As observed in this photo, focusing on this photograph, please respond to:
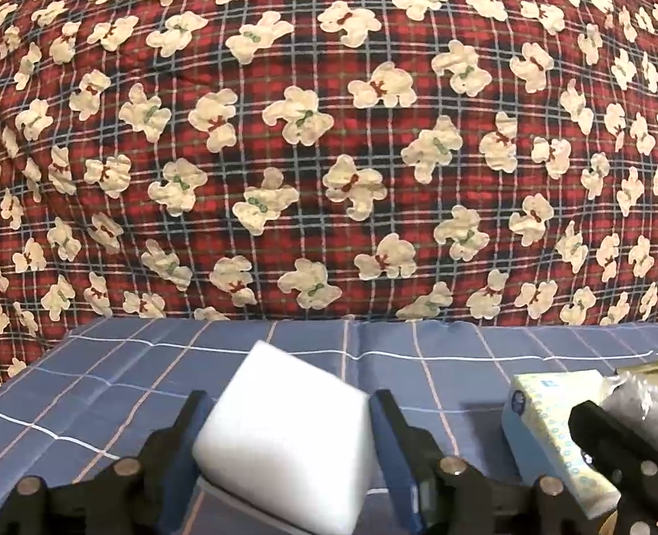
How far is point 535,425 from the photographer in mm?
185

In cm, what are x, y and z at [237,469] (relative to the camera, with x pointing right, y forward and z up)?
(-2.5, 8.5, -5.7)

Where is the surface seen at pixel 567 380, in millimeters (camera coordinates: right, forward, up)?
(187, 215, -79)

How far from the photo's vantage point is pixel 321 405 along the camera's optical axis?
0.356 feet

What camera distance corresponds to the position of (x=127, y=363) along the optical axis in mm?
328

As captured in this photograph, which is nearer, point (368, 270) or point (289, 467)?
point (289, 467)

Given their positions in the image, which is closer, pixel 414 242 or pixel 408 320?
pixel 414 242

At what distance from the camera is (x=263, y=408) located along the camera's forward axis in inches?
3.96

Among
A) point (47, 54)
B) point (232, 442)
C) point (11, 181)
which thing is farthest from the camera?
point (11, 181)

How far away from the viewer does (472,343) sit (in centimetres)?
39.6

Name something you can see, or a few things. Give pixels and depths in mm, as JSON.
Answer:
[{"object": "white foam block", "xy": [280, 458], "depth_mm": 91}, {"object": "red bear-print quilt", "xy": [301, 117], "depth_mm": 368}, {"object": "blue checked tablecloth", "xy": [82, 410], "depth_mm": 235}]

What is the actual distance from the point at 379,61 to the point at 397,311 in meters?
0.315

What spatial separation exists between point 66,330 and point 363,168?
1.761ft

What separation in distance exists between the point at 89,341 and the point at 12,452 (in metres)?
0.224

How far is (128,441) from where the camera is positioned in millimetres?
210

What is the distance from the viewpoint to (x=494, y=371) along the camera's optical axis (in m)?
0.336

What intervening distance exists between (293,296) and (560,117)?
0.452 m

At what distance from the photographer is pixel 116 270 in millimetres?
447
